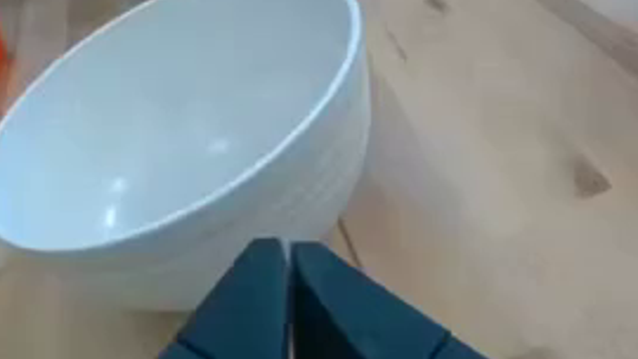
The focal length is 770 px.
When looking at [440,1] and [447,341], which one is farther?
[440,1]

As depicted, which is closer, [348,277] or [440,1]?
[348,277]

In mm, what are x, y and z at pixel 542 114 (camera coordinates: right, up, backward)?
(82, 25, -300)

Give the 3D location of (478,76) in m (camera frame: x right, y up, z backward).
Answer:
(0.065, 0.043, -0.330)

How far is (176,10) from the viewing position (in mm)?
329

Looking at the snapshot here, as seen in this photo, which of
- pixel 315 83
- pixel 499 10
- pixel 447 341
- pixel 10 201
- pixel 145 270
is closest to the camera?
pixel 447 341

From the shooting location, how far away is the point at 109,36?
32.7 centimetres

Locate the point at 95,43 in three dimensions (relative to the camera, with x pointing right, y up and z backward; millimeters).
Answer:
(-97, 59, -325)

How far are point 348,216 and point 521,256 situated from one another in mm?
67

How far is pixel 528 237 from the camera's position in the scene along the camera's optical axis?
261 millimetres

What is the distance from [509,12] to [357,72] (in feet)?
0.46

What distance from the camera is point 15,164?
0.939ft

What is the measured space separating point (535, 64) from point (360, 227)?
3.99 inches

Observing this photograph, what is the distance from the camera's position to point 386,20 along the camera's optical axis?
0.39 metres

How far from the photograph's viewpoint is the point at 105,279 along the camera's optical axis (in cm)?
23.6

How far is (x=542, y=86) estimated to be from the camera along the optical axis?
31.2cm

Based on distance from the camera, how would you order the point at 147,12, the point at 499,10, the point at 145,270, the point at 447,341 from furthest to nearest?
the point at 499,10
the point at 147,12
the point at 145,270
the point at 447,341

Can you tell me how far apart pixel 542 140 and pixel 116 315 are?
174 mm

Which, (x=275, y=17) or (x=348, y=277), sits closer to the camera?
(x=348, y=277)

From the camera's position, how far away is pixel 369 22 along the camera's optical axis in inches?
15.48

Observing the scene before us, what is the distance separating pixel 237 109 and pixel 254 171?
0.381 feet

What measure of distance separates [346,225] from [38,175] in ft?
0.40

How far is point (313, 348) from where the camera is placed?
0.09 meters
